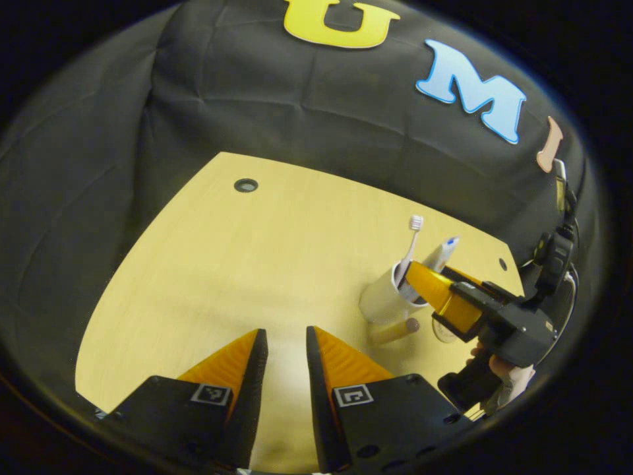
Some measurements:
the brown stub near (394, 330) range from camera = 28.4 cm
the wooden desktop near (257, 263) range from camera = 36.3 cm
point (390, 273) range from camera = 29.8 cm
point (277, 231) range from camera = 42.5 cm
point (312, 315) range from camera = 32.2 cm
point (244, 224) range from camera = 41.5 cm
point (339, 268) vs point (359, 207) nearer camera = point (339, 268)
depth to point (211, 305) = 28.4 cm
